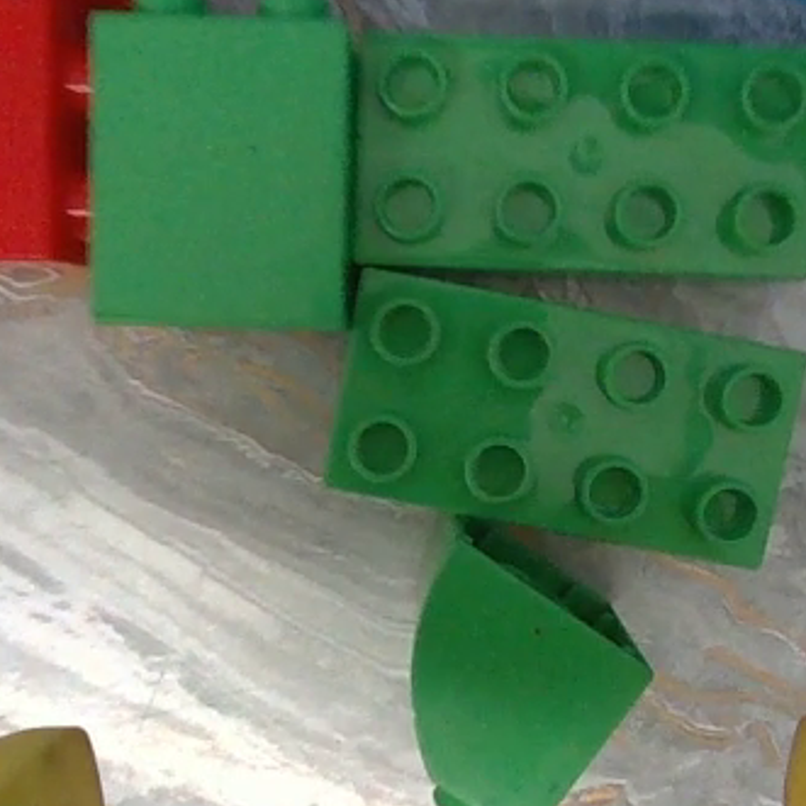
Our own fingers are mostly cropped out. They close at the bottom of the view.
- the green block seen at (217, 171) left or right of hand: Left.
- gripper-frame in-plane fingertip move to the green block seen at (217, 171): 2.8 cm to the left; 4.8 cm up.
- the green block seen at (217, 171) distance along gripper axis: 5.0 cm.
